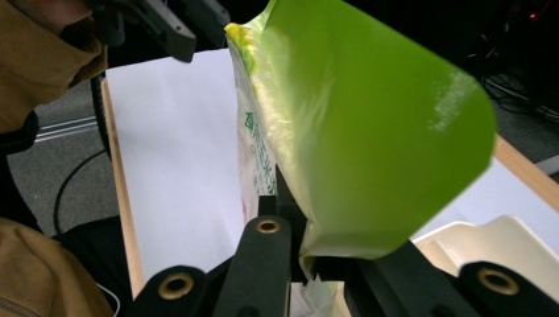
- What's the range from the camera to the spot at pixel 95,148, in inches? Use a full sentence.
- From the lens, the spot at pixel 95,148 is about 45.9 in away.
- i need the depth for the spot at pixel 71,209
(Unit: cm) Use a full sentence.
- In camera coordinates, the spot at pixel 71,209 has a depth of 101.0 cm.
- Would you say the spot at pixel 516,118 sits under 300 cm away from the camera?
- yes
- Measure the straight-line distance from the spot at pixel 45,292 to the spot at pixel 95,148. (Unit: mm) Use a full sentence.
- The spot at pixel 95,148 lies at a distance from the spot at pixel 45,292 of about 1042 mm.
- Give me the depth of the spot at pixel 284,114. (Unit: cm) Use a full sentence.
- In this image, the depth of the spot at pixel 284,114 is roughly 9.1 cm.
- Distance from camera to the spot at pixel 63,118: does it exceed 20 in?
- yes
